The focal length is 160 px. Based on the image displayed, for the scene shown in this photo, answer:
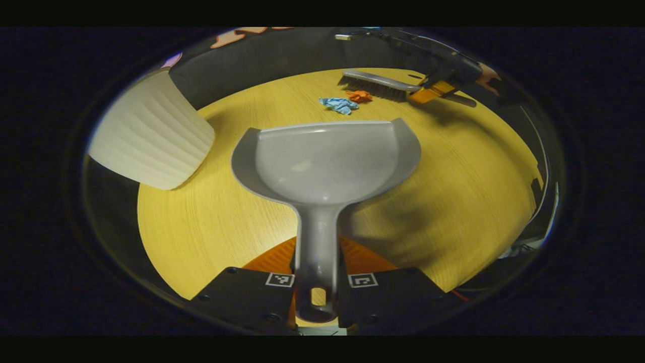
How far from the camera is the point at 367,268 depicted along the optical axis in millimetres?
86

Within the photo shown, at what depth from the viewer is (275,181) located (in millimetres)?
197

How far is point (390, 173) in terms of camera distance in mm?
185

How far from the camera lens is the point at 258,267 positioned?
8.6 centimetres

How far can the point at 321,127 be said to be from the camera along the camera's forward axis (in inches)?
8.89

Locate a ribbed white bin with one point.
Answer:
[151,136]

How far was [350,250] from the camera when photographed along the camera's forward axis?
0.111 metres

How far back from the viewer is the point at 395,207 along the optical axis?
6.85 inches

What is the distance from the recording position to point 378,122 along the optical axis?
0.730ft

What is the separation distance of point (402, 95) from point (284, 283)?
429 mm

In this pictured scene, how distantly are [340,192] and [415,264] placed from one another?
13.3 cm

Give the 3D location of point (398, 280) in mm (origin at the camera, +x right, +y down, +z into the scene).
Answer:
(41, 60, 64)

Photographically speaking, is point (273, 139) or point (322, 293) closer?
point (322, 293)

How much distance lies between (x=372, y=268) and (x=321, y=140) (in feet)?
0.629

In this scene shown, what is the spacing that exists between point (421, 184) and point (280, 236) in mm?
193

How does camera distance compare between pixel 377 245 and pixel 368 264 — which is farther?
pixel 377 245

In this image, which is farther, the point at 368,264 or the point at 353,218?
the point at 353,218

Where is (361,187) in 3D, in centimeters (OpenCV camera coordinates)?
(4.5, 0.6, 18.3)
